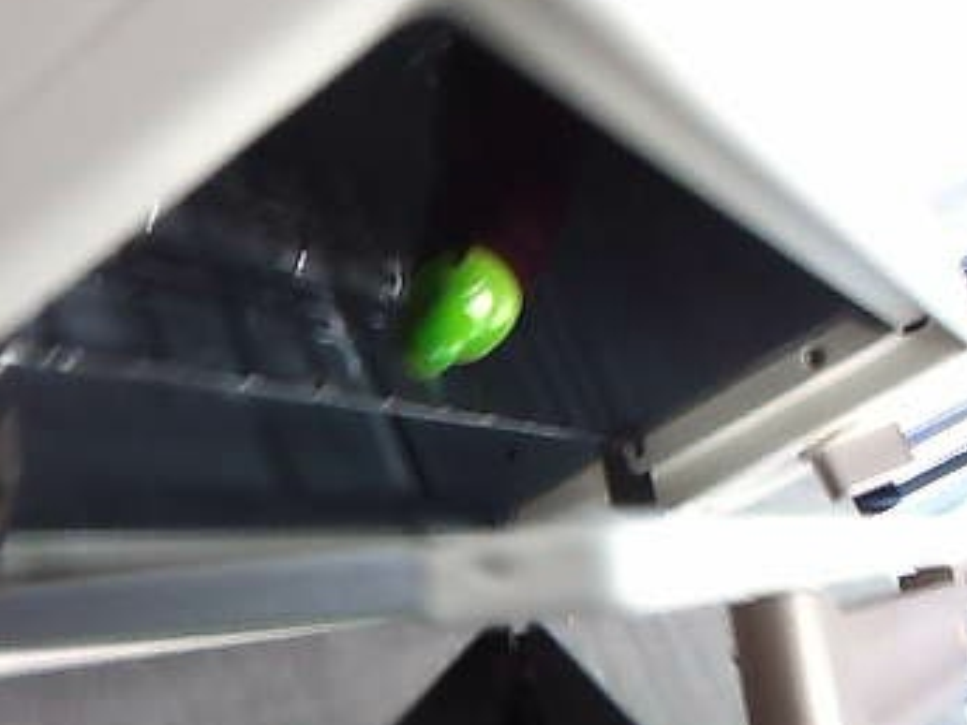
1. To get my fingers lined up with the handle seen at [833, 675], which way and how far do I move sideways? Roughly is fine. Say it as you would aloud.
right by four centimetres
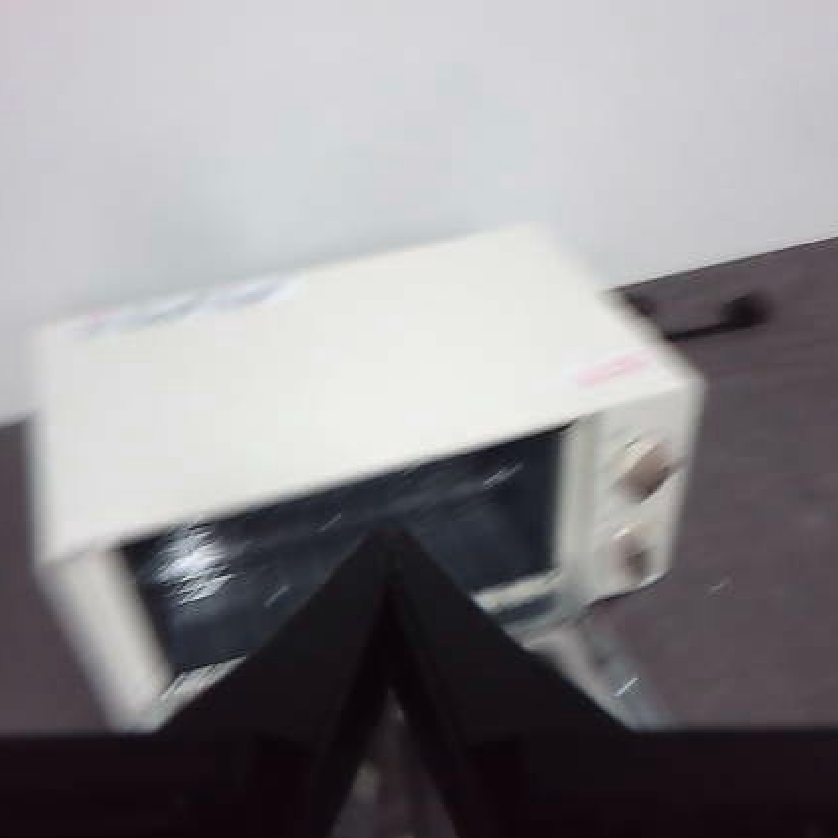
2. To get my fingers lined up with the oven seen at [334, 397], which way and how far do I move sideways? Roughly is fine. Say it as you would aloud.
left by three centimetres
